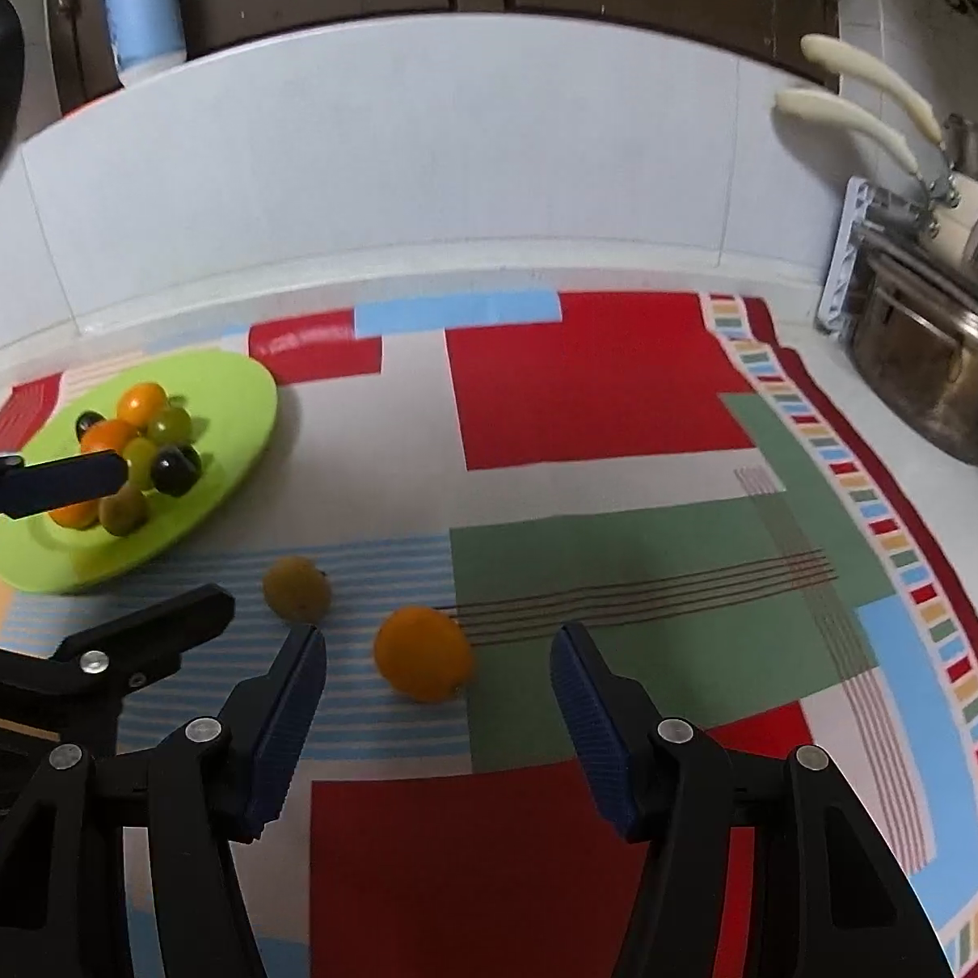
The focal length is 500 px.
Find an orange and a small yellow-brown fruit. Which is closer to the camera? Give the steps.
Orange: pixel (423, 656), depth ~ 15.5 cm
Small yellow-brown fruit: pixel (297, 591), depth ~ 18.1 cm
Depths: 15.5 < 18.1
Closer: orange
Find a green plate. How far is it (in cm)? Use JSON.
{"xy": [229, 394], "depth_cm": 29.7}
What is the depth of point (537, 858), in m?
0.125
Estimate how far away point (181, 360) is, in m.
0.328
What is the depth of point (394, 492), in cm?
24.4
